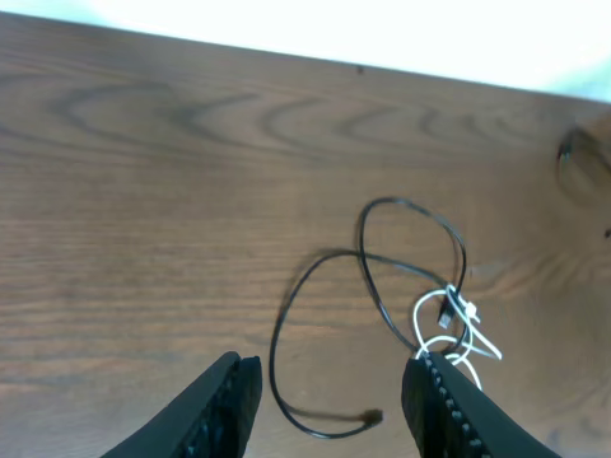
As far as I can tell, point 93,412 is 35 cm from the camera.
Seen from the camera, point 163,406 lies at a depth of 37 cm.
The distance from the camera to point 101,424 is 35 cm.
The real-world distance between point 163,406 and point 309,223 is approximately 23 cm.
Point 513,347 lies at roughly 53 cm from the camera.
From the viewpoint of this photo, point 297,174 is 49 cm away.
From the lens, point 309,223 is about 47 cm away.
Point 171,191 is at a depth of 43 cm.
